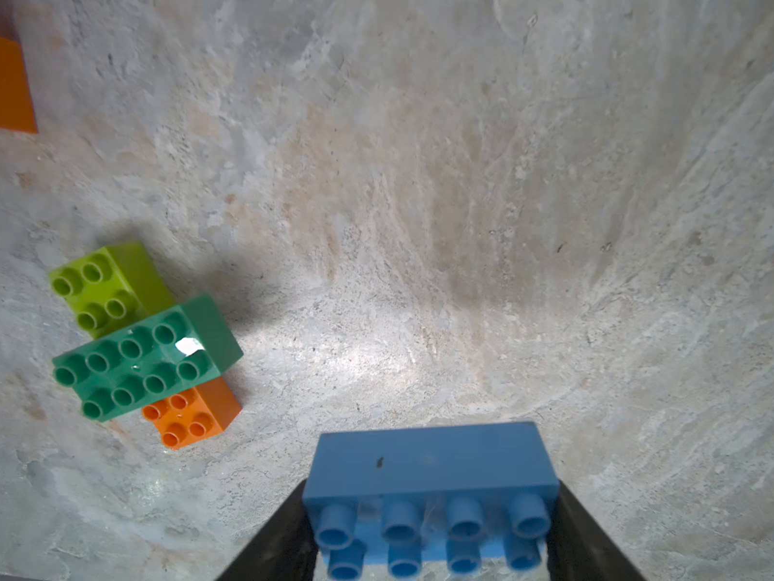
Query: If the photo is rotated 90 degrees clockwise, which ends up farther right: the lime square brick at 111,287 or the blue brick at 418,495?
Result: the lime square brick
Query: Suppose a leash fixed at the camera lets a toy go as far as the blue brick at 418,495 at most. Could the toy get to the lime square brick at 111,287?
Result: no
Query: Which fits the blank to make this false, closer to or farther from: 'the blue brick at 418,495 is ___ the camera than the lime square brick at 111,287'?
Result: farther from
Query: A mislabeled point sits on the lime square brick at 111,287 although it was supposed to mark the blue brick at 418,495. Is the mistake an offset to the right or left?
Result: left
